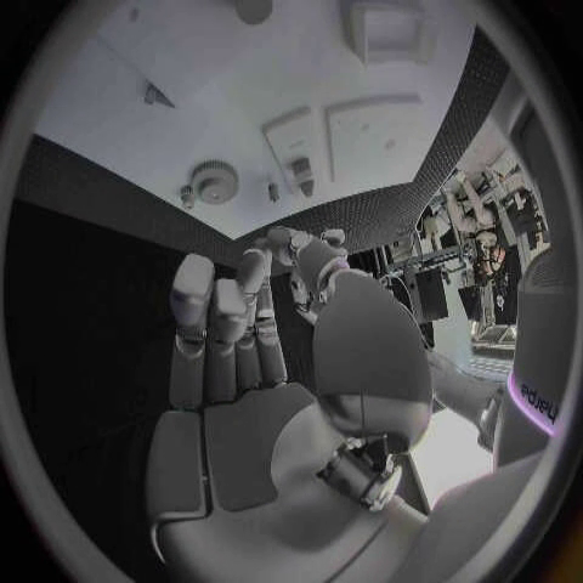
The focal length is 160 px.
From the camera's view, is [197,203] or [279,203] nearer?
[197,203]

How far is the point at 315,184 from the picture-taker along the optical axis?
22.8cm

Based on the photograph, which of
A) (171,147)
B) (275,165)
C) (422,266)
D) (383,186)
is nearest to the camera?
(171,147)

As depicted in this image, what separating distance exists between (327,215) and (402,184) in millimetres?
167

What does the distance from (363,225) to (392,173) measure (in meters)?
0.192

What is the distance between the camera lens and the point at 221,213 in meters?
0.253

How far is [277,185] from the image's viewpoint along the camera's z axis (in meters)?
0.204

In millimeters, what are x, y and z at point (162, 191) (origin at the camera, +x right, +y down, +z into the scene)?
(-168, -108, 163)

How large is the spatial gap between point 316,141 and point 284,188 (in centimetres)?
8.8

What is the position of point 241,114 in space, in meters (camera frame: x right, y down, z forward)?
(-0.044, -0.133, 0.115)

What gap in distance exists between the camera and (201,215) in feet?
0.788

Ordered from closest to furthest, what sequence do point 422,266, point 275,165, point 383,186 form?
point 275,165, point 383,186, point 422,266

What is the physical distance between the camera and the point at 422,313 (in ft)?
2.824

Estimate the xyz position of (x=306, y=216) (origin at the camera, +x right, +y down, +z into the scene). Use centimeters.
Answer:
(4.1, -12.6, 32.8)

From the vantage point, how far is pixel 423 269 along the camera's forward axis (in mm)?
919

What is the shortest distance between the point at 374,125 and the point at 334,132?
0.158ft

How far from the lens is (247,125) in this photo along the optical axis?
0.128m

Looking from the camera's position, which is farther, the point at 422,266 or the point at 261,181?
the point at 422,266

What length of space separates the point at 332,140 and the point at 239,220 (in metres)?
0.199

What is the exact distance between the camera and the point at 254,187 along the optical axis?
219mm

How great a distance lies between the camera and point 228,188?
0.611 ft

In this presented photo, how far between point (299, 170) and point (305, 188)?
3.9cm

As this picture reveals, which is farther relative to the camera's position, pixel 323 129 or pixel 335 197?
pixel 335 197
